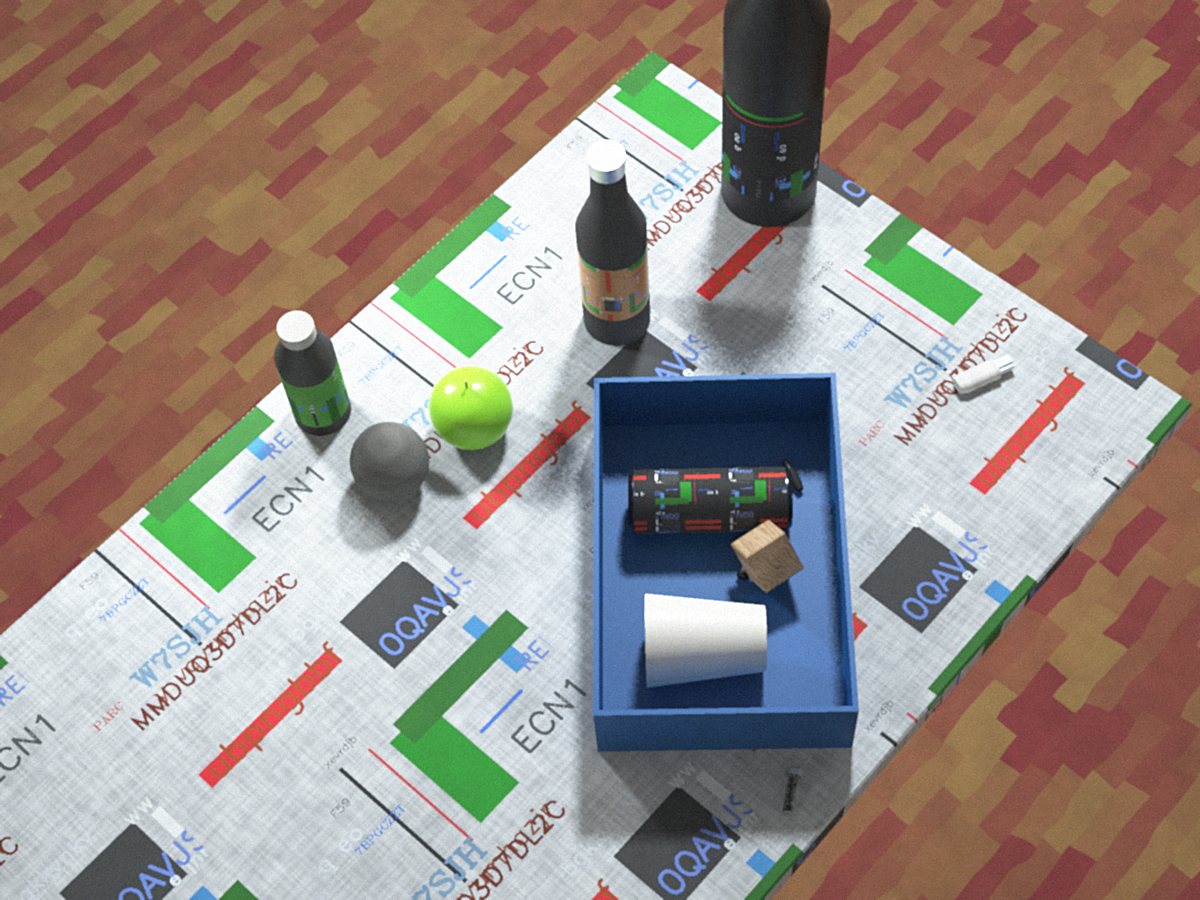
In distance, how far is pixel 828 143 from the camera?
303.7 centimetres

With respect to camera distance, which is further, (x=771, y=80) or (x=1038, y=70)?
(x=1038, y=70)

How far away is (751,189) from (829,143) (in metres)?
1.309

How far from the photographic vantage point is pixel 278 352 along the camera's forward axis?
1.640 meters

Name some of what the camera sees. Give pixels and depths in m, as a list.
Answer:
- cube (767, 556): 1.583 m
- ball (389, 461): 1.634 m

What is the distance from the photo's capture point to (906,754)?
2.543m

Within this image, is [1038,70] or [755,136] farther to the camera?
[1038,70]

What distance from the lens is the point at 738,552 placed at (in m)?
1.599

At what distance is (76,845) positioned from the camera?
1.546m

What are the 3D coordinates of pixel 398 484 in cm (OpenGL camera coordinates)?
(-16.7, -2.9, -164.2)

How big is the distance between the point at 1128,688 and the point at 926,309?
100.5cm

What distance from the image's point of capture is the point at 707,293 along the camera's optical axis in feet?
5.830

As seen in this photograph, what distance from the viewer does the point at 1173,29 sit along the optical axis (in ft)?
10.230

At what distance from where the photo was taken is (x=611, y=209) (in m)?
1.604

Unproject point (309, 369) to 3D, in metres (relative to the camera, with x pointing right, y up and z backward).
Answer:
(-0.239, 0.066, -1.636)

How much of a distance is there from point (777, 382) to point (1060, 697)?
109.5 centimetres

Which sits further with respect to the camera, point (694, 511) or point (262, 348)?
point (262, 348)

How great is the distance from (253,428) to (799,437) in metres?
0.473
